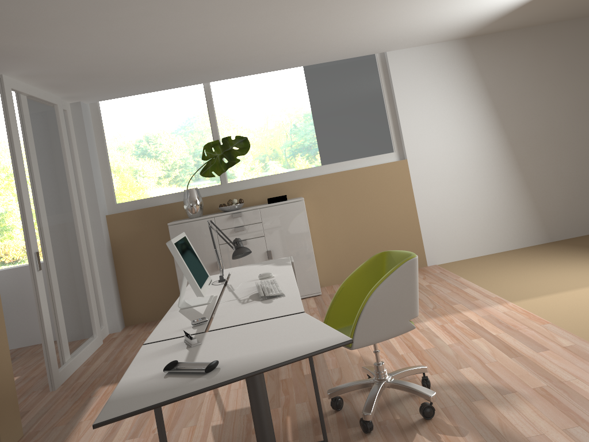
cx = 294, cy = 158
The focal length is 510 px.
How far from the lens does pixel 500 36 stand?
6217 millimetres

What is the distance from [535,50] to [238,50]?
3786 millimetres

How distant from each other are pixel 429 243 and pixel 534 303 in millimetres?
2012

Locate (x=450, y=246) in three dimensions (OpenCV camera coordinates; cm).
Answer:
(187, 106, 608)

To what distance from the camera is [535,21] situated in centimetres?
599

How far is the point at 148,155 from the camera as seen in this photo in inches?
238

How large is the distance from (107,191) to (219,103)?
1683 mm

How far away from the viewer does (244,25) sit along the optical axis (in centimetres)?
409

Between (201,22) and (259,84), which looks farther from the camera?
(259,84)

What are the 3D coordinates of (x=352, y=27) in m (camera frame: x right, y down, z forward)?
(0.55, -1.23, 4.75)

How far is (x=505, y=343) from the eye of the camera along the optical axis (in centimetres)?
338

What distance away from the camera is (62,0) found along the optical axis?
299 centimetres

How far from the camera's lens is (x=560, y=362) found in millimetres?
2973

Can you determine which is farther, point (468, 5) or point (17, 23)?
point (468, 5)

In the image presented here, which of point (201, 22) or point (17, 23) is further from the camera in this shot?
point (201, 22)

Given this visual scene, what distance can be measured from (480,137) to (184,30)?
3.89 metres

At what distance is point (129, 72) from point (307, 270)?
110 inches

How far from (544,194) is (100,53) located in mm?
5215

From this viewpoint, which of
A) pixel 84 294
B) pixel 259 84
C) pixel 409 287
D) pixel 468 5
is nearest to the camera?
pixel 409 287

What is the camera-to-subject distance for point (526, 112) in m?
6.19

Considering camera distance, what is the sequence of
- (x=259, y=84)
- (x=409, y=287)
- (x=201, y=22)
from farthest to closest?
(x=259, y=84) → (x=201, y=22) → (x=409, y=287)

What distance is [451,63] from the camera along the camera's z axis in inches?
243

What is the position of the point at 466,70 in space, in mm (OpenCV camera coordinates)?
(2102, -1072, 6178)
